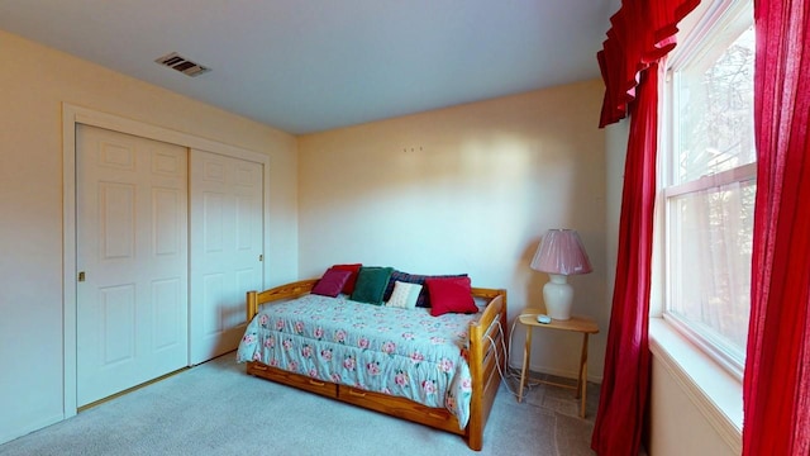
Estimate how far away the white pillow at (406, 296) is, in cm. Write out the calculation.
Endpoints: (386, 305), (422, 285)
Real size ≈ 38.4 cm
Size in pixels = √((422 − 386)² + (305 − 285)²) = 41 px
Focal length ≈ 310 px
Depth = focal length × real size ÷ size in pixels = 310 × 38.4 ÷ 41 = 290.3 cm
